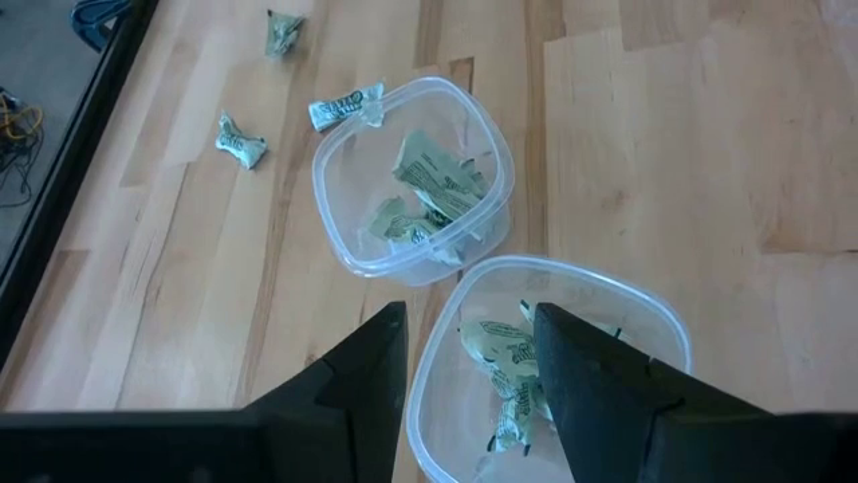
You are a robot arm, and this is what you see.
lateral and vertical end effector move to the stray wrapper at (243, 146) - left 14.6 cm, then up 1.6 cm
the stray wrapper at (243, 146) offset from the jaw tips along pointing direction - 21.6 cm
